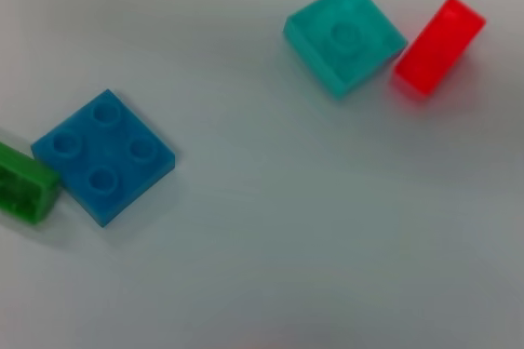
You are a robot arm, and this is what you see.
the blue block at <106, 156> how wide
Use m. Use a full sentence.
The true width of the blue block at <106, 156> is 0.03 m.
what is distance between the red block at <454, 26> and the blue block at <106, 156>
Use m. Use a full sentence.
In the real scene, the red block at <454, 26> and the blue block at <106, 156> are separated by 0.13 m, point to point.
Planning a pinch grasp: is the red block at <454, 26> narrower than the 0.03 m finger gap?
Yes
